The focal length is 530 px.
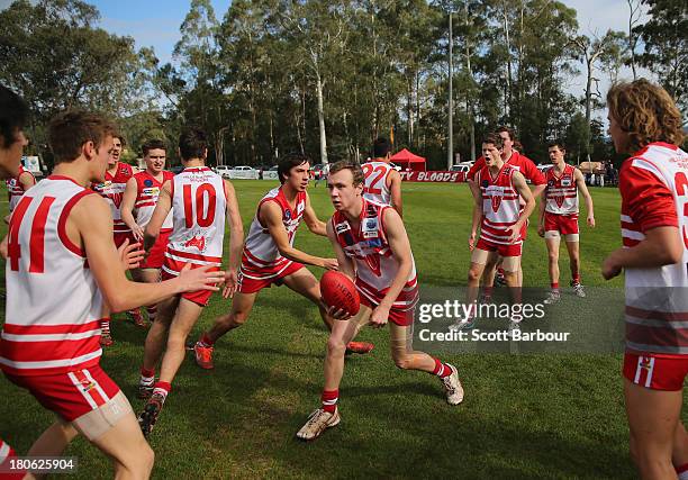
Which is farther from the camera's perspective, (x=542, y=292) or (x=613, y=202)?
(x=613, y=202)

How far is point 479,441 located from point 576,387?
151cm

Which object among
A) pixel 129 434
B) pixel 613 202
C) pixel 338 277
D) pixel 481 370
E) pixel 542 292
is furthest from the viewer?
pixel 613 202

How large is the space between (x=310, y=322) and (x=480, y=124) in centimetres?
5560

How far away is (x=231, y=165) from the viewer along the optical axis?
7044cm

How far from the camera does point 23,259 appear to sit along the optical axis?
96.0 inches

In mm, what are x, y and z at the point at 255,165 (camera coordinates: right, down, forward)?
(-10773, -9057, 65188)

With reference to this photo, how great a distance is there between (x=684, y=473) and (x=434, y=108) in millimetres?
61320

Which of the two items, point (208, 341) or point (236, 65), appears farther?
point (236, 65)

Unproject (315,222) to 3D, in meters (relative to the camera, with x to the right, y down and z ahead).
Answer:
(-0.32, -0.20, 6.04)

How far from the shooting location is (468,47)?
56.5m

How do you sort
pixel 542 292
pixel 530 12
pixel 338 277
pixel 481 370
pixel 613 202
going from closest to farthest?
pixel 338 277, pixel 481 370, pixel 542 292, pixel 613 202, pixel 530 12

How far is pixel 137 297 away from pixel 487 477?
2559mm

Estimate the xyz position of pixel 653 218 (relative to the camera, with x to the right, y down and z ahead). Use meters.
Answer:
(1.36, -0.09, 2.35)

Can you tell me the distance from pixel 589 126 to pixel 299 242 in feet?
146

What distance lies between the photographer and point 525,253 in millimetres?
11992

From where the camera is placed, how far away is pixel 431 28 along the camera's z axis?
182ft

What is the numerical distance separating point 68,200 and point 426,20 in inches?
2289

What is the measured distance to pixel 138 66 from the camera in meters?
56.1

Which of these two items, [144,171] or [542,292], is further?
[542,292]

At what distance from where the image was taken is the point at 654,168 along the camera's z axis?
7.90ft

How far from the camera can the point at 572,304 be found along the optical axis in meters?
7.90

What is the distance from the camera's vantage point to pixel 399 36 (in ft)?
178
